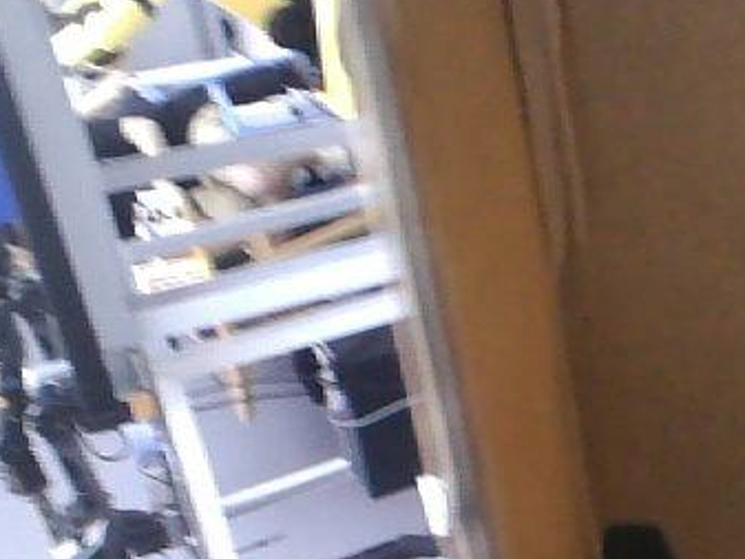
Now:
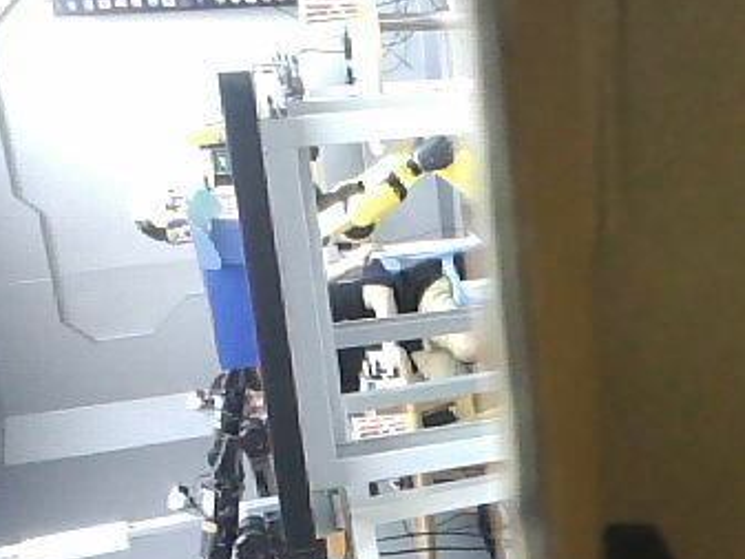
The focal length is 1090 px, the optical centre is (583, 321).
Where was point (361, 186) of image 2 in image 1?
[99, 5]
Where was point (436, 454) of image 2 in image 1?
[238, 300]
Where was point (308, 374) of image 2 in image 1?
[78, 224]
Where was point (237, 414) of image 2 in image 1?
[5, 275]
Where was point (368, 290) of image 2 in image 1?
[127, 124]
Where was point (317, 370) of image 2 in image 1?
[87, 218]
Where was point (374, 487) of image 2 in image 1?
[174, 341]
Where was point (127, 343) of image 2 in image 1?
out of view
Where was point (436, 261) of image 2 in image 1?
[201, 87]
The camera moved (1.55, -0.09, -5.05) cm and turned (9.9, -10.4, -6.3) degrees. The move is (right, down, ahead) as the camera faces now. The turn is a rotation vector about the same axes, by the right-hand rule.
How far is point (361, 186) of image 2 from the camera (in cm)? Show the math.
Match in image 1: (99, 5)
Lens distortion: small
With the camera's turn undone = (99, 5) rotated by (-9.9, 10.4, 6.3) degrees = (357, 178)
Shift in y = 178 - 186 = -8 px, too small to triangulate
Depth by eye ≈ 317.7 cm
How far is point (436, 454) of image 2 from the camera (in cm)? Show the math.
Match in image 1: (238, 300)
Lens distortion: small
With the camera's turn undone = (238, 300) rotated by (-9.9, 10.4, 6.3) degrees = (438, 461)
Shift in y = 461 - 454 = 7 px, too small to triangulate
Depth by eye ≈ 177.7 cm
